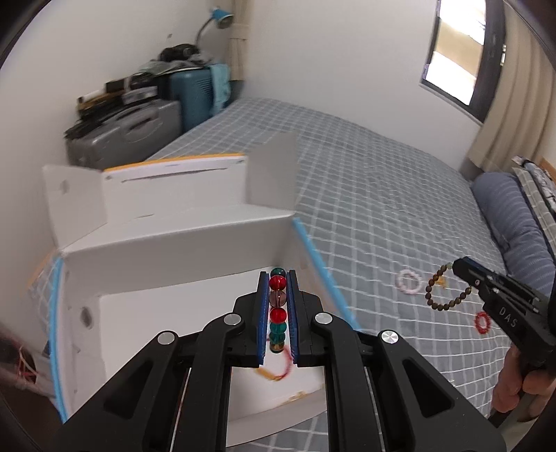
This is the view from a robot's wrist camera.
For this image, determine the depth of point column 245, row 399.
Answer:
About 21.3 cm.
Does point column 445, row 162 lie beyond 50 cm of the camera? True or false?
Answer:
True.
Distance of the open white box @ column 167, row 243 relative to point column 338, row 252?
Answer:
About 32.7 cm.
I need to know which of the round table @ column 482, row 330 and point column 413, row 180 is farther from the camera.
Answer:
Not visible.
